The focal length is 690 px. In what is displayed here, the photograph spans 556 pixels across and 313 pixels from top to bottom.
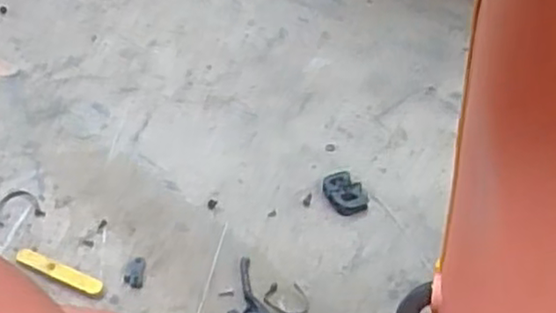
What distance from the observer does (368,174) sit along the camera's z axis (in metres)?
1.23

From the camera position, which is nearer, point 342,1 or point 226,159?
point 226,159

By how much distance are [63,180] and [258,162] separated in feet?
1.09

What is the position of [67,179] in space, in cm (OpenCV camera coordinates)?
(-35.6, 3.9, 118.4)

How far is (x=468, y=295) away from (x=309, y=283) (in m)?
0.56

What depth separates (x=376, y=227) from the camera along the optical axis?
1137mm

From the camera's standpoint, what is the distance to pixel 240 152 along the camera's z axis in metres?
1.27

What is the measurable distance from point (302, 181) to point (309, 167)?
0.04 meters

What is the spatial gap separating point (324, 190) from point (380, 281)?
0.642 feet

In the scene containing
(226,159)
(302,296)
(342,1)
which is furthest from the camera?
(342,1)

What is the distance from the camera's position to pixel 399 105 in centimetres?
137.3

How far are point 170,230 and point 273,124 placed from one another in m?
0.34

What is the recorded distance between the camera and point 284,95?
1400 mm

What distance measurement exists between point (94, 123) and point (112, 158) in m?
0.09

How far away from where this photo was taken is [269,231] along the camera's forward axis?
112.1cm

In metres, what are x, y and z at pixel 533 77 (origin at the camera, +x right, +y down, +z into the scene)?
(0.158, -0.049, 0.423)

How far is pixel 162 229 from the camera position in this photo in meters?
1.10

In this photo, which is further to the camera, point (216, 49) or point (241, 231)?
point (216, 49)

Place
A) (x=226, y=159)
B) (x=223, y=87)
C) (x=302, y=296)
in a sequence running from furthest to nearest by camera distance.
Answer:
(x=223, y=87) → (x=226, y=159) → (x=302, y=296)

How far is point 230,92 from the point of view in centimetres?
140.0

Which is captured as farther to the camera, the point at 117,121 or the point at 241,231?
the point at 117,121

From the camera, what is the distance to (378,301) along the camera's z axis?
1030mm

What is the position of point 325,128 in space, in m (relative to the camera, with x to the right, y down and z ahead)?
(0.092, -0.054, 1.323)
